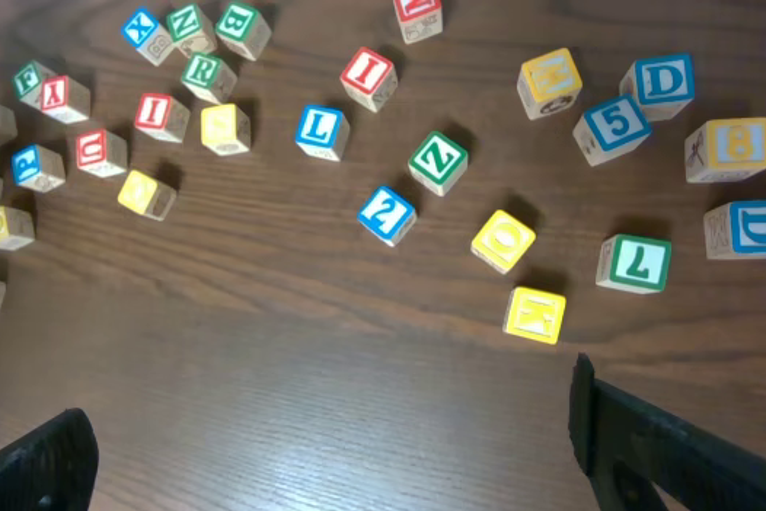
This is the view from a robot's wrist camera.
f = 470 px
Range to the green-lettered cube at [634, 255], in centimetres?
Approximately 28.3 cm.

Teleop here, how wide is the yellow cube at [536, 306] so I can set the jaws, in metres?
Roughly 0.031 m.

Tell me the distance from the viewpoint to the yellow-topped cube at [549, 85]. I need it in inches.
The camera is 12.2 in from the yellow-topped cube at [549, 85].

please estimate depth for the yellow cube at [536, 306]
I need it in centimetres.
Close to 29.5 cm.

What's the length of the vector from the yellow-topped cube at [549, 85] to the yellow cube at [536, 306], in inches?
Looks like 5.7 in.

